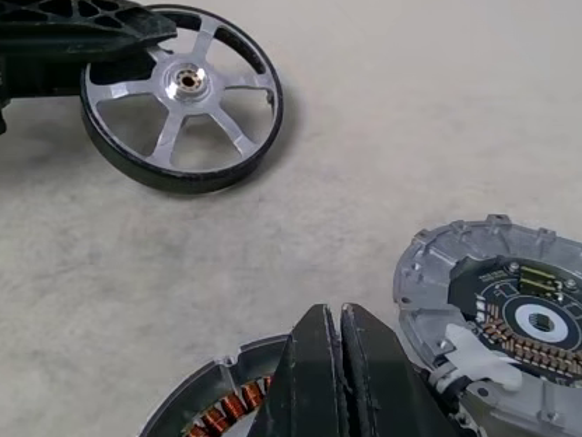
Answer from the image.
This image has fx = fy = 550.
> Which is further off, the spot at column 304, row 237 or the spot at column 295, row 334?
The spot at column 304, row 237
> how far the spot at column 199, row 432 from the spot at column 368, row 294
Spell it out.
Seven centimetres
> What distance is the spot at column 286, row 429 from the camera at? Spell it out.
Seven centimetres
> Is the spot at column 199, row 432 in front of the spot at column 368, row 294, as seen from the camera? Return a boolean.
True
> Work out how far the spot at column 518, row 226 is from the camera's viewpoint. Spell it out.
Nineteen centimetres
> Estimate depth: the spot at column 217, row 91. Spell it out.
Twenty-two centimetres
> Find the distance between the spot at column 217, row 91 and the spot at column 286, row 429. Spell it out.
Seventeen centimetres
